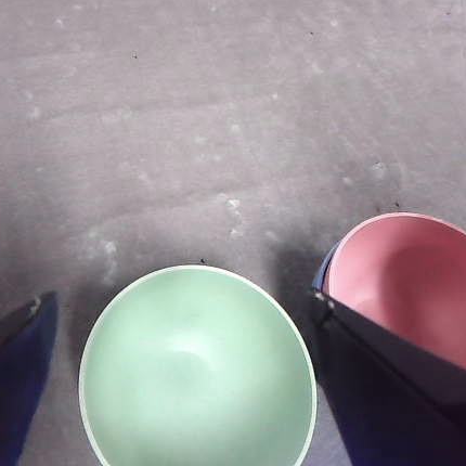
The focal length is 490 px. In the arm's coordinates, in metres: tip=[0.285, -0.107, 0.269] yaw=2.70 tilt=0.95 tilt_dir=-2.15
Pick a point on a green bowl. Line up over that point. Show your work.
Green bowl: at (194, 367)
Going straight down, the gripper lands at: (122, 435)
Error right in the image ≈ 0.055 m
Error up in the image ≈ 0.054 m
Image right, in the arm's axes = (cos(yaw), sin(yaw)) = (cos(2.70), sin(2.70)) = (-0.904, 0.427)
Image up, in the arm's axes = (-sin(yaw), cos(yaw)) = (-0.427, -0.904)
Move = error right × image right + error up × image up = 0.055 × (-0.904, 0.427) + 0.054 × (-0.427, -0.904) = (-0.073, -0.025) m
Target = tip + move = (0.285, -0.107) + (-0.073, -0.025) = (0.212, -0.132) m
Distance to move = √((-0.073)² + (-0.025)²) = 0.077 m
Lined up already (within 0.02 m)? 0.077 ≥ 0.02, so no
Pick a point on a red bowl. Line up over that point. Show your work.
Red bowl: at (417, 286)
Going straight down, the gripper lands at: (122, 435)
Error right in the image ≈ 0.230 m
Error up in the image ≈ 0.112 m
Image right, in the arm's axes = (cos(yaw), sin(yaw)) = (cos(2.70), sin(2.70)) = (-0.904, 0.427)
Image up, in the arm's axes = (-sin(yaw), cos(yaw)) = (-0.427, -0.904)
Move = error right × image right + error up × image up = 0.230 × (-0.904, 0.427) + 0.112 × (-0.427, -0.904) = (-0.256, -0.003) m
Target = tip + move = (0.285, -0.107) + (-0.256, -0.003) = (0.029, -0.110) m
Distance to move = √((-0.256)² + (-0.003)²) = 0.256 m
Lined up already (within 0.02 m)? 0.256 ≥ 0.02, so no
